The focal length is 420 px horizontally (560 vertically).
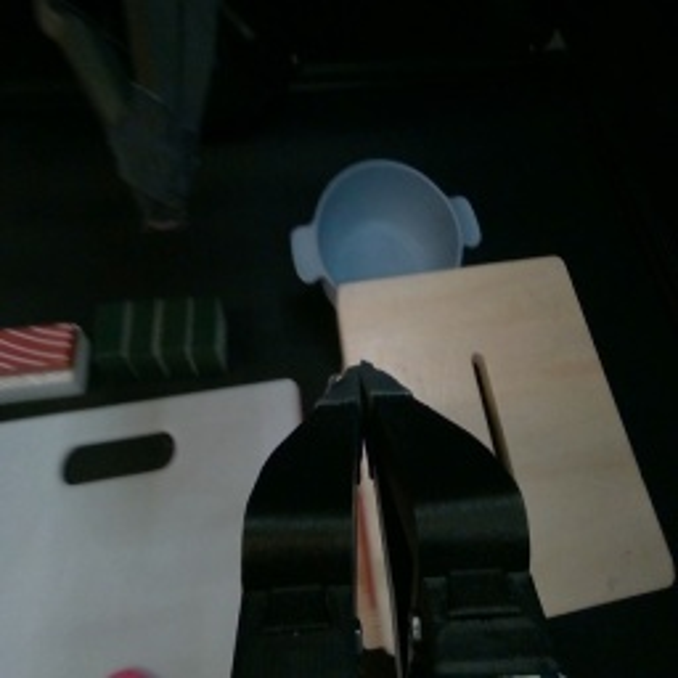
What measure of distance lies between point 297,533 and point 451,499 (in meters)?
0.027

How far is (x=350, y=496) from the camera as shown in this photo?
2.93 inches

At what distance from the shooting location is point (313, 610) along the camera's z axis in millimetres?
69

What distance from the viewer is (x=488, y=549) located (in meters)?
0.072

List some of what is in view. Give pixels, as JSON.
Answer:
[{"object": "box", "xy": [162, 337]}]

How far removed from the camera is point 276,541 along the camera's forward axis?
0.072 meters

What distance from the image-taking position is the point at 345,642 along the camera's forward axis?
65 millimetres

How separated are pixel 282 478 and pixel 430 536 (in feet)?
0.092

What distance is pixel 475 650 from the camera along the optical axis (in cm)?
6.4

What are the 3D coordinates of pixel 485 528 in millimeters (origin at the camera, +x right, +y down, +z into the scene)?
(26, 25, 72)

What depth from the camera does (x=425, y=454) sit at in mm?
84

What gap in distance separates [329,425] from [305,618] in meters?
0.033

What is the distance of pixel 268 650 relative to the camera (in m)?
0.065

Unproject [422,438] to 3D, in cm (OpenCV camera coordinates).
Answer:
(1.8, 1.6, 9.0)

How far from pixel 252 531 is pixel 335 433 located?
2.6 cm
